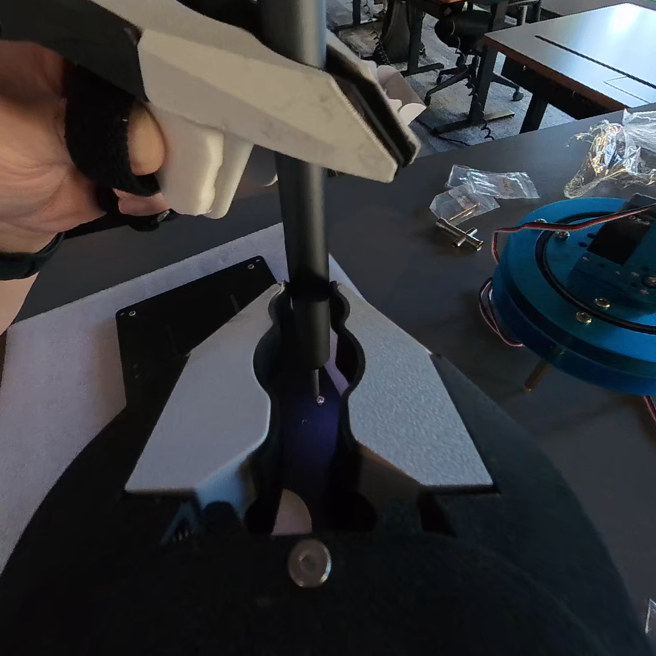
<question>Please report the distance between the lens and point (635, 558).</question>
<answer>I'd say 18.3 cm.</answer>
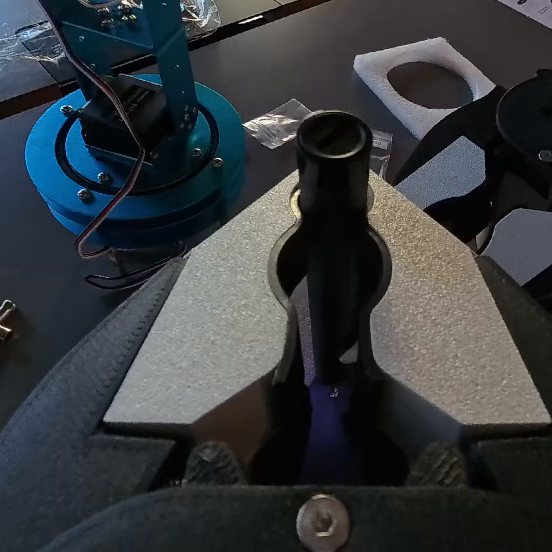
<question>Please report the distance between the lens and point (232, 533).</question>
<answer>I'd say 5.5 cm.</answer>
